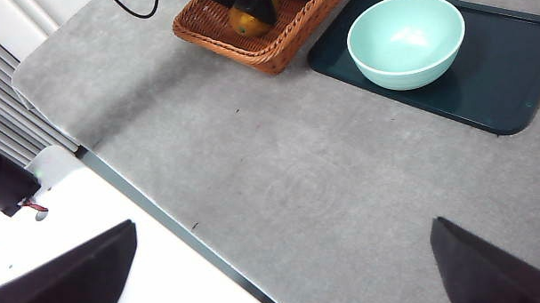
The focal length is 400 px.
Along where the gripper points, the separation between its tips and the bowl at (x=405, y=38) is 39.1 cm.
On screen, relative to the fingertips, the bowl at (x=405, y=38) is higher.
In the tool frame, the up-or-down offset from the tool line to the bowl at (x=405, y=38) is 0.5 cm up.
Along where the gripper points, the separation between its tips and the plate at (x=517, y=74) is 31.7 cm.
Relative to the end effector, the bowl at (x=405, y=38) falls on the right.
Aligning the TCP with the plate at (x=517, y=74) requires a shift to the right.
